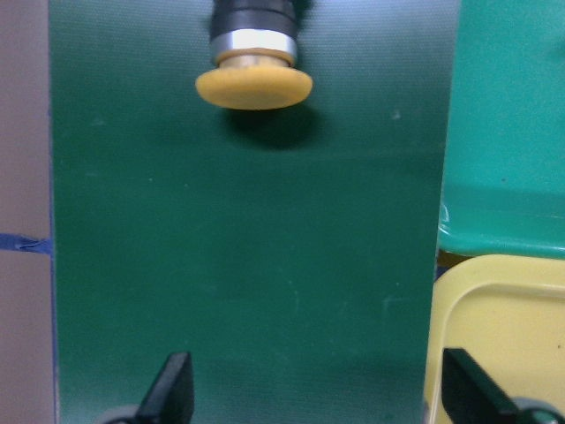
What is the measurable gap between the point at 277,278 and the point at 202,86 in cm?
7.5

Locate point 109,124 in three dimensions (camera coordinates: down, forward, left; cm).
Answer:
(-3.3, 15.4, 6.6)

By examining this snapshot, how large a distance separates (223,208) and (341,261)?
0.049 m

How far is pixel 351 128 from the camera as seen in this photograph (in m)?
0.150

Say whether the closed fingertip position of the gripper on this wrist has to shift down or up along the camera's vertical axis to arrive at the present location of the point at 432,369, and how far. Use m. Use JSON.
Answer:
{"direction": "down", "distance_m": 0.020}

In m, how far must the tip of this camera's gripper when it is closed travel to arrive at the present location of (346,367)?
0.013

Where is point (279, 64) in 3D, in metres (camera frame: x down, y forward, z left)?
(-0.046, 0.129, 0.002)

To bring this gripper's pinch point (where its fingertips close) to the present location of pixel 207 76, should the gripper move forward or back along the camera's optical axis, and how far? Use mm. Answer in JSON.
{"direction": "back", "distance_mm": 32}

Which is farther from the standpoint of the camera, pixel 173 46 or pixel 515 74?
pixel 515 74

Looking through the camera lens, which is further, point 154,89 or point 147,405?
point 154,89

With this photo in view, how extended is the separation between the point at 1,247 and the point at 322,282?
0.200 meters

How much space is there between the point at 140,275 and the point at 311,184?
0.247ft

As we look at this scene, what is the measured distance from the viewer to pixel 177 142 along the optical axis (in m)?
0.154

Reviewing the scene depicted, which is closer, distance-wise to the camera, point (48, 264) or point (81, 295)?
point (81, 295)

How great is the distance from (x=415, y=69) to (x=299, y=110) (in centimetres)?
4.3

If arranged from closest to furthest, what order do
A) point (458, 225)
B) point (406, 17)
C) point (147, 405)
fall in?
point (147, 405) → point (406, 17) → point (458, 225)

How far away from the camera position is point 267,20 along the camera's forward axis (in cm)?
12.7

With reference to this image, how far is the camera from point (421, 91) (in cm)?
14.7

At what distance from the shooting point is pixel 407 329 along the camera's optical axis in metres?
0.158

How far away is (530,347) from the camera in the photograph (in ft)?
0.746

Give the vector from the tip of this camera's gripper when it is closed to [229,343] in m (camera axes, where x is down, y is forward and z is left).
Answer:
(-0.006, 0.003, 0.034)

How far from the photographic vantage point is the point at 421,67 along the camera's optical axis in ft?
0.479

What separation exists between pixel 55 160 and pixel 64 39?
0.147 ft

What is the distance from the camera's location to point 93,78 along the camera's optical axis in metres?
0.153

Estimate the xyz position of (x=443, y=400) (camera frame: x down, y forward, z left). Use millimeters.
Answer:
(67, 145, -56)

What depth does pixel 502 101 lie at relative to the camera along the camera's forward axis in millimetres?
212

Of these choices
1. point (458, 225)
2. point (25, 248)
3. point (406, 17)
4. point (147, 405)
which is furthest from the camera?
point (25, 248)
